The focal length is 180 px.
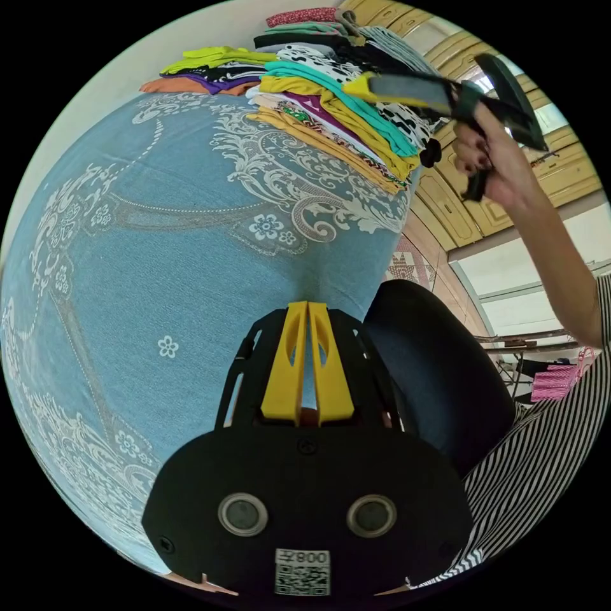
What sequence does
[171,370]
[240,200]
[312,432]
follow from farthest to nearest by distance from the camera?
[240,200], [171,370], [312,432]

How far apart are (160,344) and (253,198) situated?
5.77 inches

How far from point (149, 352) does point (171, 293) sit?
51 millimetres

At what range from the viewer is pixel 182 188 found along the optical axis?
0.377 ft

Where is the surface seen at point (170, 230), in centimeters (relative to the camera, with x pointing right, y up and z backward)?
(-11.2, 6.6, -11.3)

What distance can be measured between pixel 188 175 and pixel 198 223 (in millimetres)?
56

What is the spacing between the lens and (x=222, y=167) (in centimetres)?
13.1

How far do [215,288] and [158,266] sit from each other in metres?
0.052

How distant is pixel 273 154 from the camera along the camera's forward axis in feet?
0.483

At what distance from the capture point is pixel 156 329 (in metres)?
0.108

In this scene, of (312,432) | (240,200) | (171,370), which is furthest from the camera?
(240,200)

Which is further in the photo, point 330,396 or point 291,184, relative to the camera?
point 291,184

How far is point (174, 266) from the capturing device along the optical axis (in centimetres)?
11.5

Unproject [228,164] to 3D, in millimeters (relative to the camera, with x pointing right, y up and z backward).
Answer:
(-78, 145, -131)

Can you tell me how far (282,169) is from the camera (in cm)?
15.2

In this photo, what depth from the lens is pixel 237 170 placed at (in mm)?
133

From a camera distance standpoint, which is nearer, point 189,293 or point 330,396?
point 330,396

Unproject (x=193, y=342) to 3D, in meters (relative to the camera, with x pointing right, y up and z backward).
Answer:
(-0.089, -0.024, -0.123)

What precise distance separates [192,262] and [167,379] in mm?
94

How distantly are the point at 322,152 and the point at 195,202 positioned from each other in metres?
0.163

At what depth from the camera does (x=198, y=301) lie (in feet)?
0.423

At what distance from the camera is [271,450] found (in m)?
0.045

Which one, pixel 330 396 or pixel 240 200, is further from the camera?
pixel 240 200
